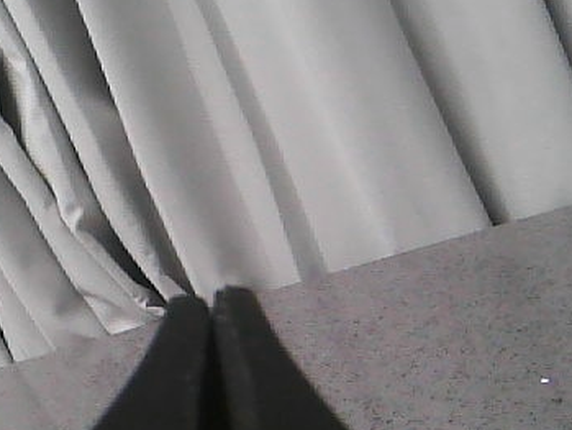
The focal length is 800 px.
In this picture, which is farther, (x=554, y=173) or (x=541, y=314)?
(x=554, y=173)

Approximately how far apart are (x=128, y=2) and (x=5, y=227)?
0.27m

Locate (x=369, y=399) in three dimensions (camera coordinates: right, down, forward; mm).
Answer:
(56, 124, 570)

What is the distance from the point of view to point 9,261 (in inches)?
32.07

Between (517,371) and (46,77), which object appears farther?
(46,77)

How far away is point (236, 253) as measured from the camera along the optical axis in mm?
807

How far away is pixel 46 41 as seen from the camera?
2.346 ft

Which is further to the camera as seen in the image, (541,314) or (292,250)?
(292,250)

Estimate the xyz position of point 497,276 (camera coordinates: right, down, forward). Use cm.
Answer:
(16.6, 4.7, 66.1)

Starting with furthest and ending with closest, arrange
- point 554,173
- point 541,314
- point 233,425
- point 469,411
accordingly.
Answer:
1. point 554,173
2. point 541,314
3. point 469,411
4. point 233,425

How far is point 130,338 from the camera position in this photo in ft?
2.69

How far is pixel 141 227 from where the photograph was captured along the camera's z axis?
0.78 metres

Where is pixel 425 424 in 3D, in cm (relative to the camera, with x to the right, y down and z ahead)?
(8.5, 12.7, 52.3)

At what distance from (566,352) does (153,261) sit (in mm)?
401

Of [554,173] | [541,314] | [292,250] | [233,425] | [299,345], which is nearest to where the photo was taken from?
[233,425]

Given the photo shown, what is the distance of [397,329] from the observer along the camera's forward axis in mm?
643

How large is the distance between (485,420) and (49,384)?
451mm

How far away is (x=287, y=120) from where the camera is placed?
76.4 centimetres

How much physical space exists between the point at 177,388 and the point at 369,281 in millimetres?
654

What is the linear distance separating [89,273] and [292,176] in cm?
23.0

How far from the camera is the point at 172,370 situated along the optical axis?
3.60 inches

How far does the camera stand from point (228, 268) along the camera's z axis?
805 mm

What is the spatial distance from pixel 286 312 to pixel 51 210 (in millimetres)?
250
